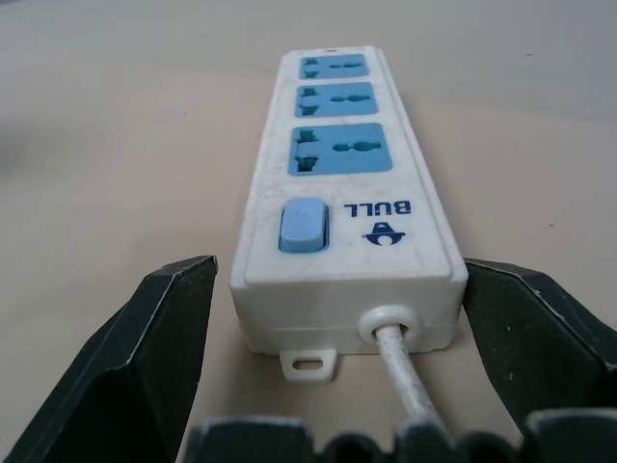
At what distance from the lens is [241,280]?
8.8 cm

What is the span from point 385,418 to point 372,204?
0.182ft

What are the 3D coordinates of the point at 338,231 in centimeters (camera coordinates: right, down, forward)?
(0.9, 0.0, 9.7)

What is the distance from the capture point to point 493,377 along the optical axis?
3.26 inches

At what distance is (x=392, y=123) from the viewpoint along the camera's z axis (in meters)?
0.137

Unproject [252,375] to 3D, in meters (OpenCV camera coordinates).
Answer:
(-0.014, 0.040, 0.106)

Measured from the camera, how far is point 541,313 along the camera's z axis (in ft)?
0.217

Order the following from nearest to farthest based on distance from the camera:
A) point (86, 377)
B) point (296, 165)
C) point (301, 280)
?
1. point (86, 377)
2. point (301, 280)
3. point (296, 165)

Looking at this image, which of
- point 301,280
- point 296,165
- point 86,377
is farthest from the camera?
point 296,165

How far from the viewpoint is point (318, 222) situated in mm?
95

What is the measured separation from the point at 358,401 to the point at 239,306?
0.041 meters

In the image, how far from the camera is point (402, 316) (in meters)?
0.091

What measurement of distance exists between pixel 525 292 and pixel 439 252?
0.073 ft

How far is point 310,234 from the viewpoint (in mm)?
92

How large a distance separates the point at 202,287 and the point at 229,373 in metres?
0.034

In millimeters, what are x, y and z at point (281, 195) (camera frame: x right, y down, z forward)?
(-6, -10, 110)

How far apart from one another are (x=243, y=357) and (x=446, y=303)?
0.059 m

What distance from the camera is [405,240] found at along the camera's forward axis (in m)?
0.093

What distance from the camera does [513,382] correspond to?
0.249ft

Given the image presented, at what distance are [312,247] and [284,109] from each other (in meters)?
0.078

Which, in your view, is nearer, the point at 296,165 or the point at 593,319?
the point at 593,319

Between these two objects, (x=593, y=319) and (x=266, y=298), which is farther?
(x=266, y=298)

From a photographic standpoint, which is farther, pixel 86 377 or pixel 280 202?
pixel 280 202
